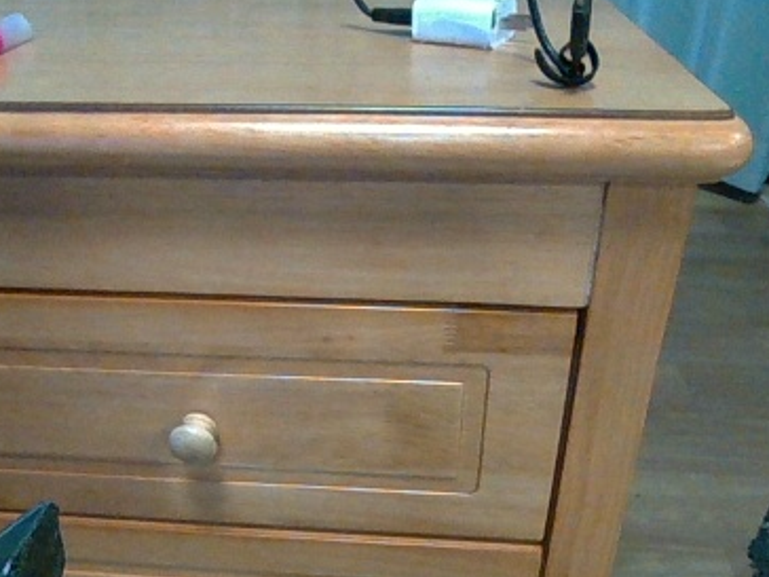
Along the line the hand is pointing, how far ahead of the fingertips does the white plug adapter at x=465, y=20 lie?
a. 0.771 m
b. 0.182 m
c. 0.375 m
c.
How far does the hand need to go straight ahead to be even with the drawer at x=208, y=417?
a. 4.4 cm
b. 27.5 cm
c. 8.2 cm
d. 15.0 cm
b.
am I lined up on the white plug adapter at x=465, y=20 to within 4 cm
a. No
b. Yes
a.
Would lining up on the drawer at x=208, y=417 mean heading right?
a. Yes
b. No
b.
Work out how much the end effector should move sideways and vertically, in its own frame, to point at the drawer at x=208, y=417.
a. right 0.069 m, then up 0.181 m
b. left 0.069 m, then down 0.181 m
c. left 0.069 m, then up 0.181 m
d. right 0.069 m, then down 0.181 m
b.
